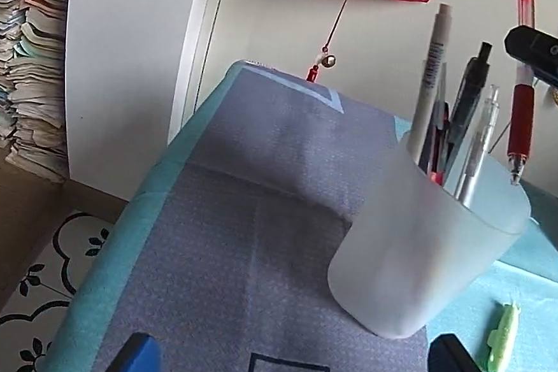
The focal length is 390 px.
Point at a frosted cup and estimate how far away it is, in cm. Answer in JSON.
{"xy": [415, 248], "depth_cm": 16.6}
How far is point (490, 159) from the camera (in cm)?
18.9
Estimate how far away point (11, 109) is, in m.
0.74
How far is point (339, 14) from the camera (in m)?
0.52
